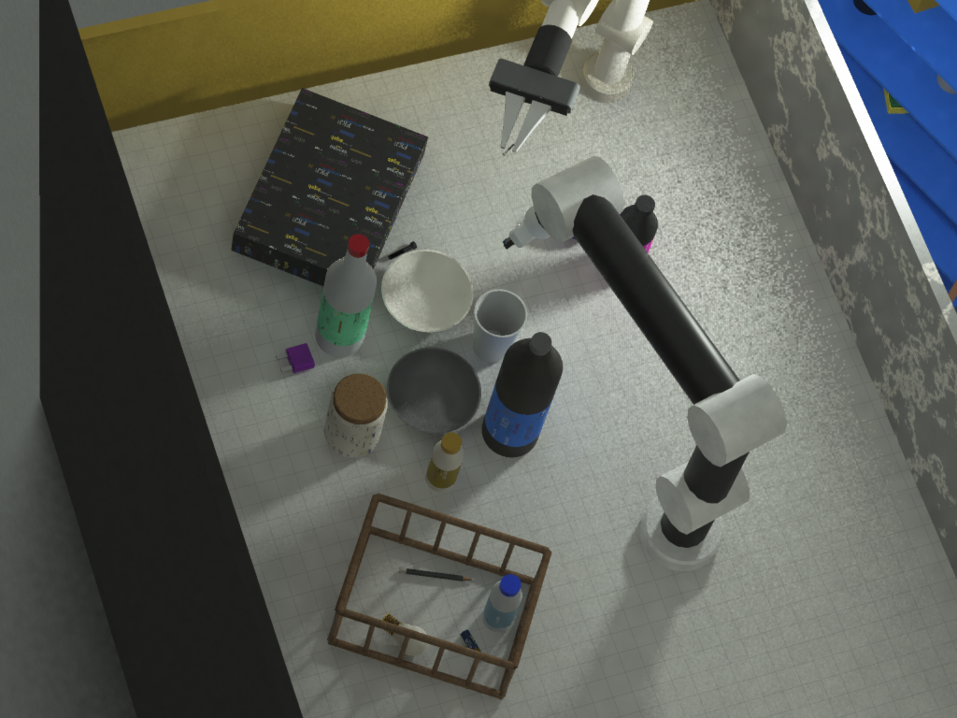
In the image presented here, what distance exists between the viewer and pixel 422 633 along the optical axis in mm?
4128

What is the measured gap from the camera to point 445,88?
15.362 ft

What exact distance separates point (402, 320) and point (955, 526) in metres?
0.896

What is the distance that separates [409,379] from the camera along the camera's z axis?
4440mm

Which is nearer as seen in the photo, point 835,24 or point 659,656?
point 659,656

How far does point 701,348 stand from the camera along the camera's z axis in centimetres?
406.2

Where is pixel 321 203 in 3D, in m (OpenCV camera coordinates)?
(-0.242, -0.240, 4.496)

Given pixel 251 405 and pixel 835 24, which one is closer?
pixel 251 405

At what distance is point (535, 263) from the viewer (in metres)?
4.565

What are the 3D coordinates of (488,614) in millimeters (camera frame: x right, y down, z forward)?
(14, 373, 4252)

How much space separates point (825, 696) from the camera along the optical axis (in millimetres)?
4313

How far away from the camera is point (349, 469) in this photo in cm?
436.8

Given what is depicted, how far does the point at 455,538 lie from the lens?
4.343 meters

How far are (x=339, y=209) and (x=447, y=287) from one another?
8.09 inches

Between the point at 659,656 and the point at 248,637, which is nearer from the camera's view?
the point at 248,637

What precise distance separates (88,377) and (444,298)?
23.79 inches

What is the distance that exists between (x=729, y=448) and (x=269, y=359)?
0.809 meters
